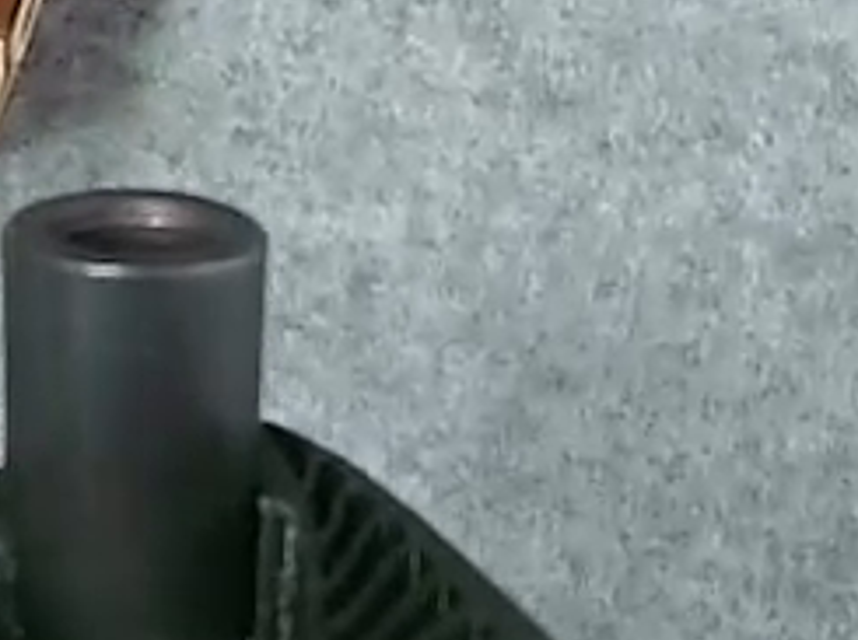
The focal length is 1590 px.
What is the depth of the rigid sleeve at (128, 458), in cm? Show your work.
Actual size ~ 1.9 cm
Endpoints: (5, 458), (257, 458)
Size in the image = 257 - 5 = 252 px
Distance = focal length * actual size / size in the image = 1590 * 1.9 / 252 = 12.0 cm
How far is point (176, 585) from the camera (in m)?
0.118
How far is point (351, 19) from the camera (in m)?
0.290
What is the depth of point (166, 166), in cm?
27.7
